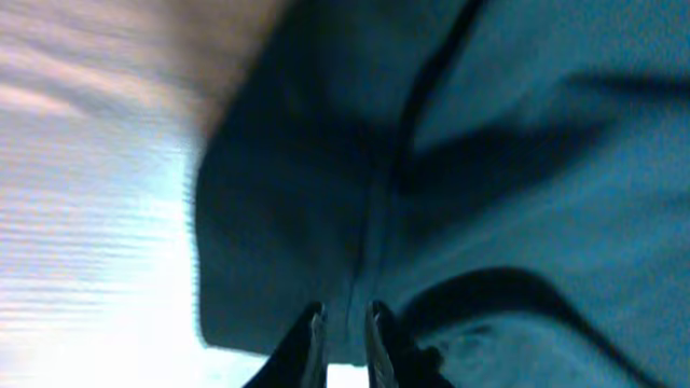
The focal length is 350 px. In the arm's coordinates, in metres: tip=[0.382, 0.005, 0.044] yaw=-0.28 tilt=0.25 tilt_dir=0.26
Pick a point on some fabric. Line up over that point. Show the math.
Fabric: at (535, 192)
Where the gripper would land: (317, 235)
Error right in the image: about 0.096 m
Error up in the image: about 0.014 m
Image right, in the arm's axes = (cos(yaw), sin(yaw)) = (cos(-0.28), sin(-0.28)) = (0.961, -0.276)
Image up, in the arm's axes = (-sin(yaw), cos(yaw)) = (0.276, 0.961)
Move = error right * image right + error up * image up = 0.096 * (0.961, -0.276) + 0.014 * (0.276, 0.961) = (0.096, -0.013) m
New position = tip + move = (0.382, 0.005) + (0.096, -0.013) = (0.478, -0.008) m
Length of the move = sqrt(0.096^2 + (-0.013)^2) = 0.097 m
Lined up before moving (within 0.02 m)? 0.097 >= 0.02, so no
